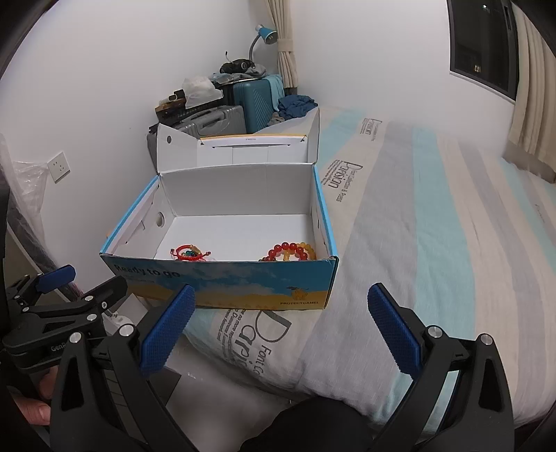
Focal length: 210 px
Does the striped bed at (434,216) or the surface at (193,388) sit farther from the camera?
the surface at (193,388)

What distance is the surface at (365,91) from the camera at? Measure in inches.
40.8 in

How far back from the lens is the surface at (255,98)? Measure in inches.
38.6 in

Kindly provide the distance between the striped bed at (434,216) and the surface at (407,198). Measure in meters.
0.093 m

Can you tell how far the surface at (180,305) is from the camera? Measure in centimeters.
8.9 cm

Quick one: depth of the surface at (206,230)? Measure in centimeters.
43.4 cm

